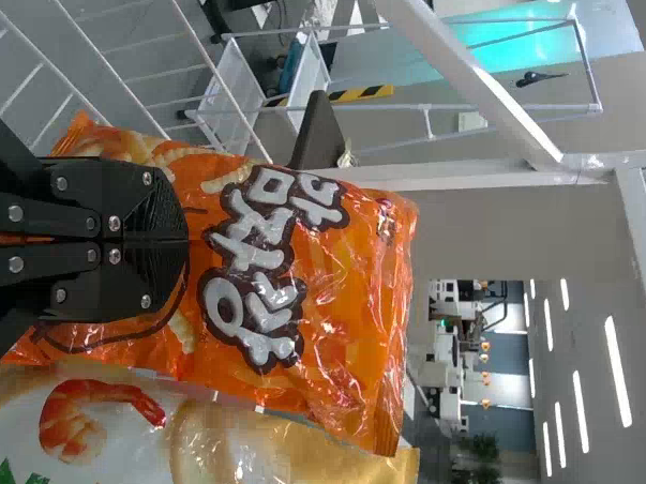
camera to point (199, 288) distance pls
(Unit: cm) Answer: 15.8 cm
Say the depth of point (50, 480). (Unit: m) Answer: 0.170 m
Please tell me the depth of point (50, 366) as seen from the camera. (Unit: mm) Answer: 197 mm
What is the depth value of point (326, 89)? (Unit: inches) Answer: 80.2 in
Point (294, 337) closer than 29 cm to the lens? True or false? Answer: true
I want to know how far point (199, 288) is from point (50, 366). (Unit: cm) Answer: 9.8 cm
